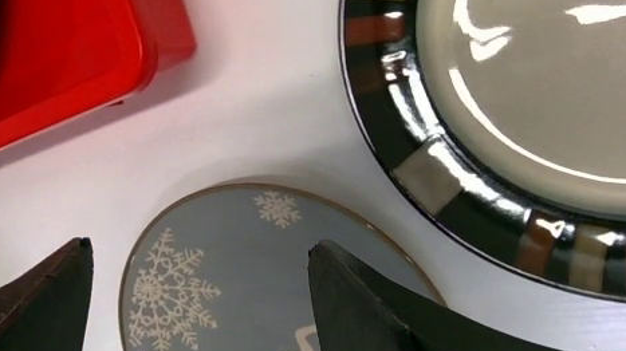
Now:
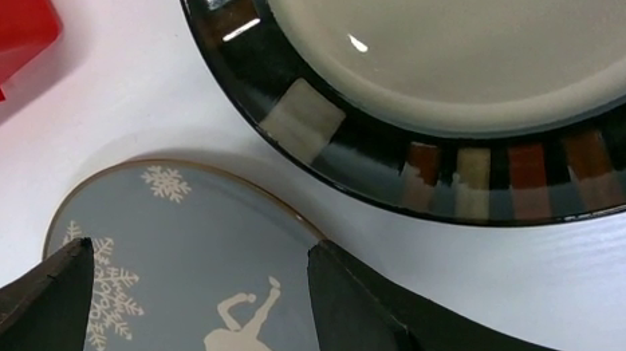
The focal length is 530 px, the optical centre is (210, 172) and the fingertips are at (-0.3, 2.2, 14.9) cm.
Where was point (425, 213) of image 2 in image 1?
[537, 278]
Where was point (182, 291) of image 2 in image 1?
[263, 311]
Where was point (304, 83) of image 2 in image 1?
[441, 141]
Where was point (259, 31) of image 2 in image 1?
[406, 88]
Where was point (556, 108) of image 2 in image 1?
out of view
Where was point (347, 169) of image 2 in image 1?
[468, 225]
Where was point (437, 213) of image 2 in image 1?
[550, 280]
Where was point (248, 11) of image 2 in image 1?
[400, 69]
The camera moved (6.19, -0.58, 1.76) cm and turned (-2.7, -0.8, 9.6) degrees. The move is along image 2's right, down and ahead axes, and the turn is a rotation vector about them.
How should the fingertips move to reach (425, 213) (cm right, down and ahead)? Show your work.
Same point in image 1: (537, 278)
Lens distortion: small
With the camera's turn undone = (537, 278) rotated by (2.7, 0.8, -9.6) degrees = (556, 197)
Parallax in x = 556 - 425 = 131 px
Pixels from centre = 556 - 210 = 346 px
Depth = (focal length × move right - pixels from centre × move ahead) / parallax = (530 × 6.19 - 346 × 1.76) / 131 = (3280.7 - 608.96) / 131 = 2671.74 / 131 = 20.4 cm
Right of the camera = (x - centre x) × depth / focal length = (425 - 210) × 20.4 / 530 = 8.3 cm
Down from the camera = (y - centre y) × depth / focal length = (213 - 172) × 20.4 / 530 = 1.6 cm
Offset = (right, down, depth) - fingertips = (8.3, 1.6, 20.4) - (-0.3, 2.2, 14.9) = (8.6, -0.6, 5.5) cm
If I closed now, would that point be between the fingertips? no
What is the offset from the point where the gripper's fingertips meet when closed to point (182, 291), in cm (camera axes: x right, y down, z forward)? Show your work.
Same point in image 1: (263, 311)
Lens distortion: small
With the camera's turn undone = (263, 311) rotated by (2.7, 0.8, -9.6) degrees = (290, 274)
Parallax in x = 290 - 182 = 108 px
Pixels from centre = 290 - 210 = 80 px
Depth = (focal length × move right - pixels from centre × move ahead) / parallax = (530 × 6.19 - 80 × 1.76) / 108 = (3280.7 - 140.8) / 108 = 3139.9 / 108 = 29.1 cm
Right of the camera = (x - centre x) × depth / focal length = (182 - 210) × 29.1 / 530 = -1.5 cm
Down from the camera = (y - centre y) × depth / focal length = (291 - 172) × 29.1 / 530 = 6.5 cm
Offset = (right, down, depth) - fingertips = (-1.5, 6.5, 29.1) - (-0.3, 2.2, 14.9) = (-1.2, 4.3, 14.2) cm
If I closed now, would that point be between the fingertips? no
